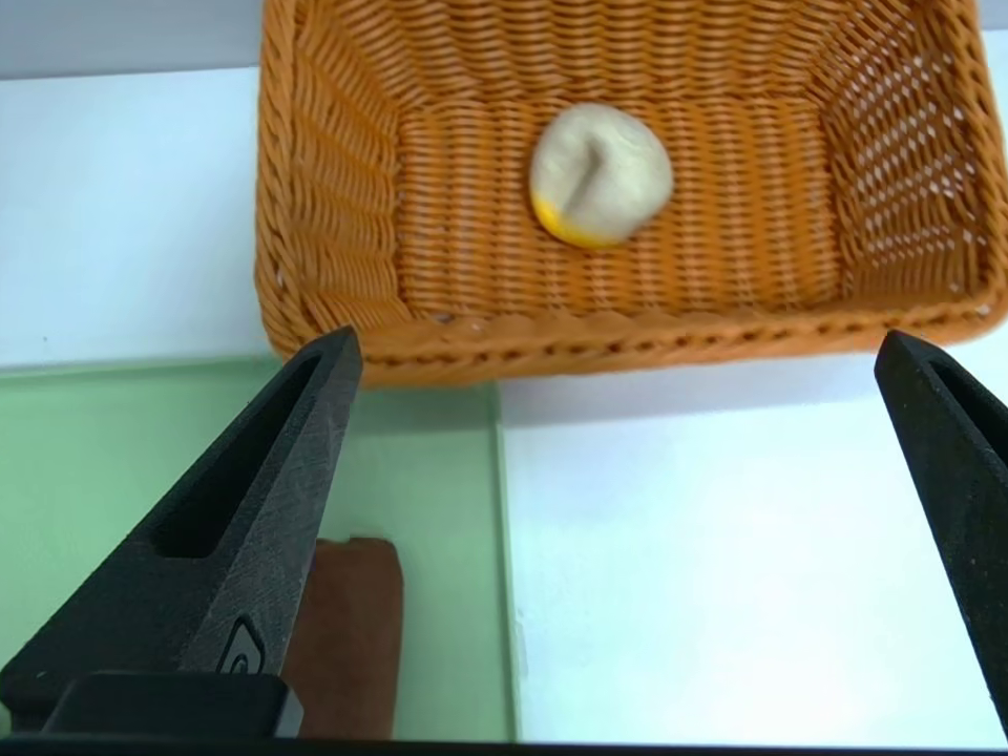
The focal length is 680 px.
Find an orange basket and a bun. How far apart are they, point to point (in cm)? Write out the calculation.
Orange basket: at (330, 209), depth ~ 28.8 cm
Bun: at (601, 174), depth ~ 30.7 cm
Offset in the image plane ~ 11.8 cm
Depth offset = 30.7 - 28.8 = 1.9 cm
Straight-line distance = sqrt(offset in the image plane**2 + depth offset**2) = sqrt(11.8**2 + 1.9**2) = 12.0 cm
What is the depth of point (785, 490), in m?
0.333
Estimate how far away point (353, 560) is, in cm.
27.7
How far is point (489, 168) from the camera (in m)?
0.343
